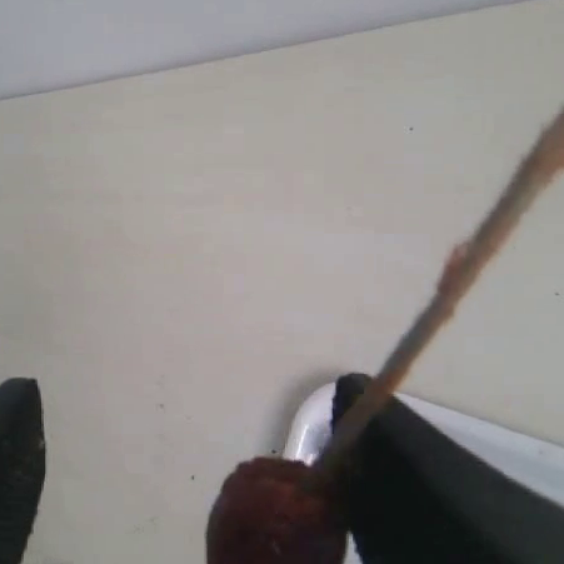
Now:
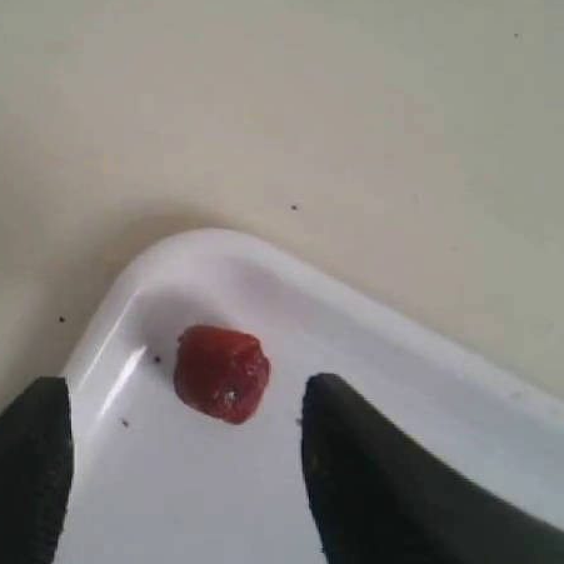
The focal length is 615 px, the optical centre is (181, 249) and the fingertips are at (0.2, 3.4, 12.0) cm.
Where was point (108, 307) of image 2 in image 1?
[292, 437]
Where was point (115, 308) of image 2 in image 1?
[296, 437]
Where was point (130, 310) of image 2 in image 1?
[305, 438]
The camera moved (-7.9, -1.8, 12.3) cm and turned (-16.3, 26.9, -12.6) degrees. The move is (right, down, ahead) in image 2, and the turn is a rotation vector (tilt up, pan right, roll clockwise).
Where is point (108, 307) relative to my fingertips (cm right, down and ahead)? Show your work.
In image 1: (292, 437)
Lens distortion: small
Without the rotation = (292, 437) rotated by (16.3, -26.9, 12.6) degrees = (-26, 245)
Shift in x = -26 - 108 = -134 px
Pixels from centre = -26 - 181 = -207 px
Depth = (focal length × move right - pixels from centre × move ahead) / shift = (615 × (-7.9) - (-207) × 12.3) / (-134) = (-4858.5 - (-2546.1)) / (-134) = -2312.4 / (-134) = 17.3 cm
Right of the camera = (x - centre x) × depth / focal length = (108 - 181) × 17.3 / 615 = -2.1 cm
Down from the camera = (y - centre y) × depth / focal length = (307 - 249) × 17.3 / 615 = 1.6 cm
Offset = (right, down, depth) - fingertips = (-2.1, 1.6, 17.3) - (0.2, 3.4, 12.0) = (-2.3, -1.8, 5.3) cm
If I closed now, would that point be between the fingertips? no
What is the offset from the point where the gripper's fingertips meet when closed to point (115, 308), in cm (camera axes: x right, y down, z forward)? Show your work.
In image 1: (296, 437)
Lens distortion: small
Without the rotation = (296, 437) rotated by (16.3, -26.9, 12.6) degrees = (-22, 246)
Shift in x = -22 - 115 = -137 px
Pixels from centre = -22 - 181 = -203 px
Depth = (focal length × move right - pixels from centre × move ahead) / shift = (615 × (-7.9) - (-203) × 12.3) / (-137) = (-4858.5 - (-2496.9)) / (-137) = -2361.6 / (-137) = 17.2 cm
Right of the camera = (x - centre x) × depth / focal length = (115 - 181) × 17.2 / 615 = -1.8 cm
Down from the camera = (y - centre y) × depth / focal length = (308 - 249) × 17.2 / 615 = 1.7 cm
Offset = (right, down, depth) - fingertips = (-1.8, 1.7, 17.2) - (0.2, 3.4, 12.0) = (-2.0, -1.7, 5.2) cm
If I closed now, would that point be between the fingertips? no
